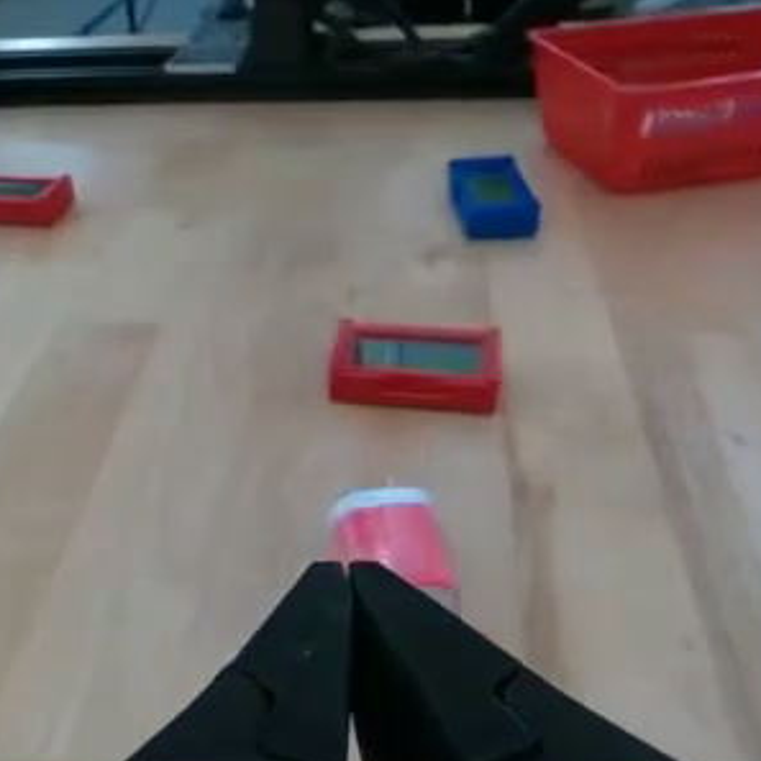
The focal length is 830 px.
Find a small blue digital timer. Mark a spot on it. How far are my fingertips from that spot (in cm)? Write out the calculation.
Where the fingertips would meet: at (339, 590), depth ≈ 11.0 cm
Small blue digital timer: at (498, 208), depth ≈ 39.2 cm
Ahead = object depth - fingertip depth = 39.2 - 11.0 = 28.2 cm
Right of the fingertips ≈ 10.2 cm
Down from the fingertips ≈ -13.1 cm
Total distance = sqrt(ahead^2 + right^2 + down^2) = sqrt(28.2^2 + 10.2^2 + (-13.1)^2) = 32.7 cm
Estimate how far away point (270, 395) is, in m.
0.318
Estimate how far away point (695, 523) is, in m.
0.254
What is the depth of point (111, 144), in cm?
53.1
